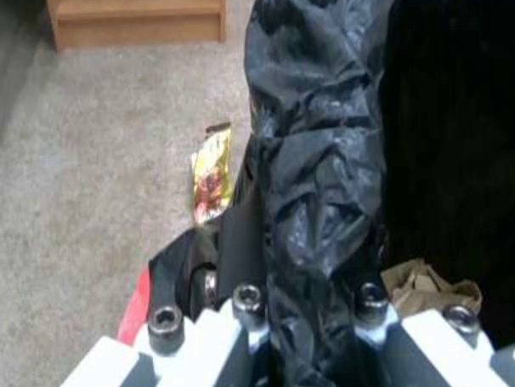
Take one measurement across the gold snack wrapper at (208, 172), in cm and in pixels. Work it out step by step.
True span: about 6.0 cm
Opposite edges: (193, 173), (229, 172)
Span in pixels = sqrt((229 - 193)^2 + (173 - 172)^2) = 36 px
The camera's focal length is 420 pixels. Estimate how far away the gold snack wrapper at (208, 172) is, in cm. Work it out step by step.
Depth = focal length * true span / span in pixels = 420 * 6.0 / 36 = 70.0 cm
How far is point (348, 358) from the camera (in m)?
0.091
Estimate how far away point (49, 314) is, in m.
0.553
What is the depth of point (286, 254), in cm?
9.7
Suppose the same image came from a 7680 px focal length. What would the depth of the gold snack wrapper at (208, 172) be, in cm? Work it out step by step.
Depth = focal length * true span / span in pixels = 7680 * 6.0 / 36 = 1280.0 cm
